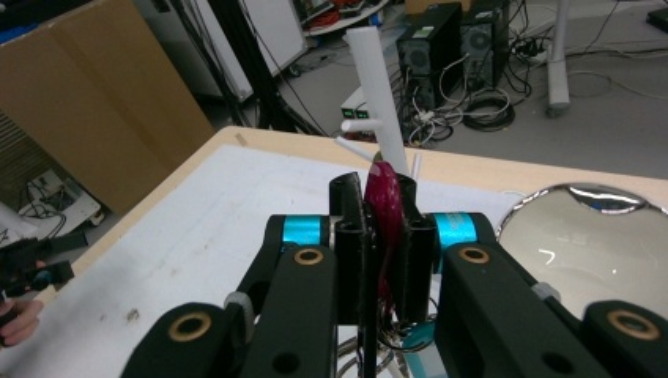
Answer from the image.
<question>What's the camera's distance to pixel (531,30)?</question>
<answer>185cm</answer>
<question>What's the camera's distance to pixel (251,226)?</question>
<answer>51cm</answer>
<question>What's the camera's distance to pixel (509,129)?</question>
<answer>142cm</answer>
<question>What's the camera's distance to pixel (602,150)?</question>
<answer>120cm</answer>
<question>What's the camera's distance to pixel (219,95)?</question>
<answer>237cm</answer>
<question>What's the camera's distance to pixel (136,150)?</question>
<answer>189cm</answer>
